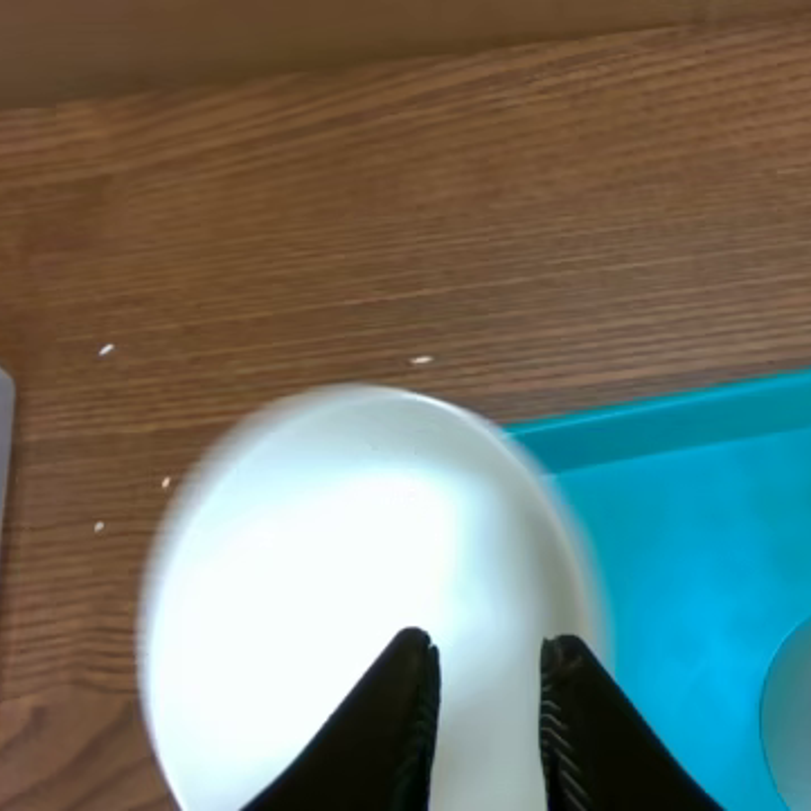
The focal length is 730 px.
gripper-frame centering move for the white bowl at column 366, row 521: left: 0.03 m, down: 0.04 m
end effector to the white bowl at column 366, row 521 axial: 0.09 m
